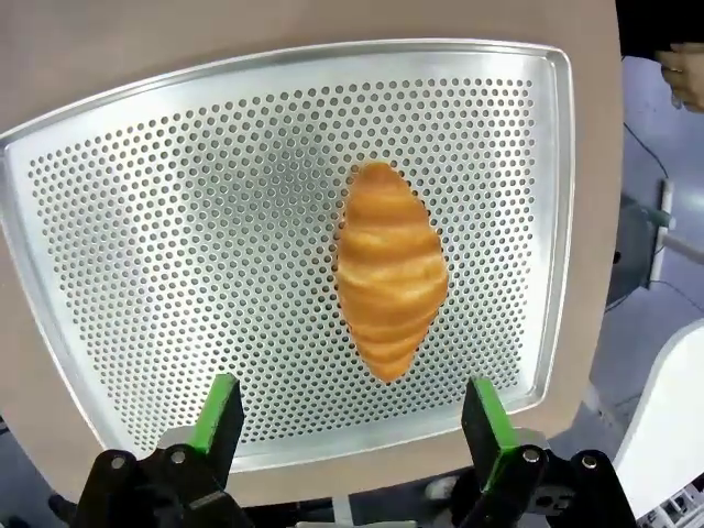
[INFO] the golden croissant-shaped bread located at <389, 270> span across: 6.6 cm.
